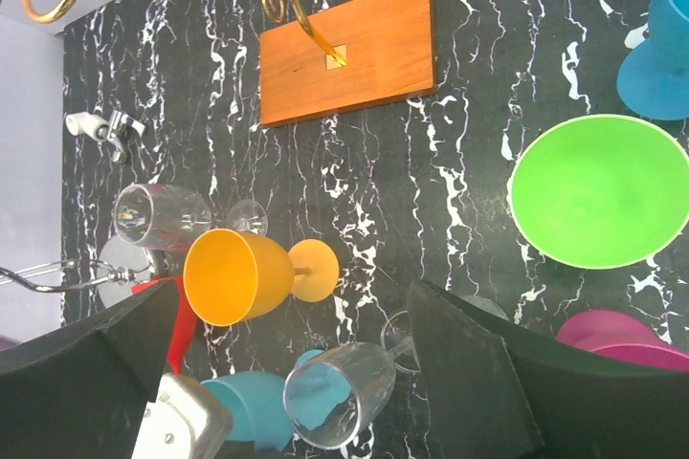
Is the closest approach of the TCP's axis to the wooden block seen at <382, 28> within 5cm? Nope.
